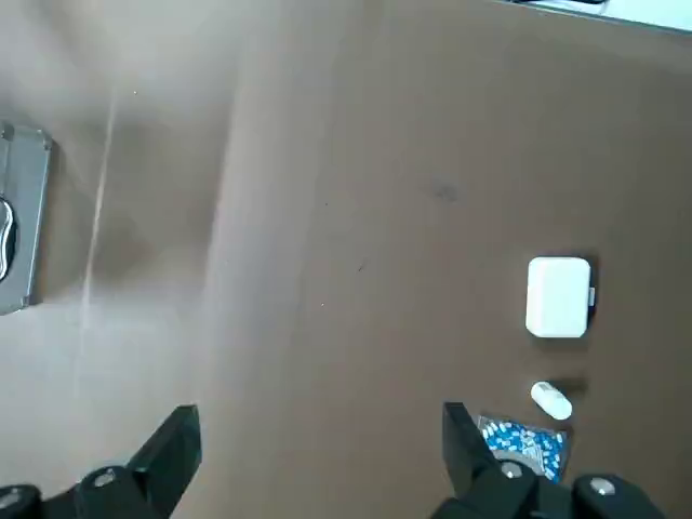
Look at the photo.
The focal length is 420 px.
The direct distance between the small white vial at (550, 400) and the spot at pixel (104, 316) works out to 63 cm.
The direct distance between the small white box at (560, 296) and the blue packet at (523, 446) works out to 23 cm.
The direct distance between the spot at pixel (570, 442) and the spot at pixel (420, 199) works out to 42 cm.
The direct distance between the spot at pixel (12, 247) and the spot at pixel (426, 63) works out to 59 cm.
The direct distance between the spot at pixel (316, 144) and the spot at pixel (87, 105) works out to 32 cm.
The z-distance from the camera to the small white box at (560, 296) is 55 cm.
